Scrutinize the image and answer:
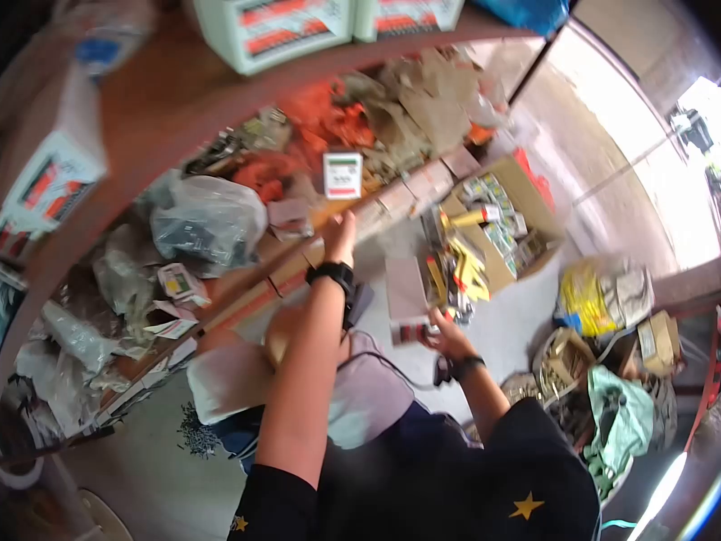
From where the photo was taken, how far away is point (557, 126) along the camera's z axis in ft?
3.900

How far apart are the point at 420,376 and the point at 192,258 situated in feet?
2.353

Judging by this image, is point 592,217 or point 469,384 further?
point 592,217

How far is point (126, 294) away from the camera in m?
0.388

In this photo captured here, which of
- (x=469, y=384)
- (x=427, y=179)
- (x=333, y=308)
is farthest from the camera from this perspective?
(x=427, y=179)

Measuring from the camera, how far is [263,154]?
49.8cm

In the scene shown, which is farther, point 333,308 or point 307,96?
point 307,96

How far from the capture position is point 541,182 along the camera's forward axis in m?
0.940

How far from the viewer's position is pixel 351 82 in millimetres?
521

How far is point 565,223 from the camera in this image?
0.943 m

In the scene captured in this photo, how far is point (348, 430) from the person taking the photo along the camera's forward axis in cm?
33.1

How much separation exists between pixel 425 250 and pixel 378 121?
48.0 cm

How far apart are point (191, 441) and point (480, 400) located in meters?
0.835

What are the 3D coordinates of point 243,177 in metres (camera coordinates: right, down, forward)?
(-0.214, -0.172, 0.459)

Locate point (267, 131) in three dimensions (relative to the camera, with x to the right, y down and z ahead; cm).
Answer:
(-18.6, -28.2, 48.9)

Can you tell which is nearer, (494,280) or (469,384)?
(469,384)

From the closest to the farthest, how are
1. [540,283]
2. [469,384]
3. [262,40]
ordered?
[262,40], [469,384], [540,283]

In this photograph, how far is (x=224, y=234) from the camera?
1.471 feet

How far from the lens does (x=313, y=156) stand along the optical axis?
0.521 metres

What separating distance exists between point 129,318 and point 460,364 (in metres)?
0.667

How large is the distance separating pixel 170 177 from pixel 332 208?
336 mm

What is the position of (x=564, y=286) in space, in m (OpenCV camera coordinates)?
(0.816, 0.058, 0.884)

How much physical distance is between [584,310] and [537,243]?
326 millimetres
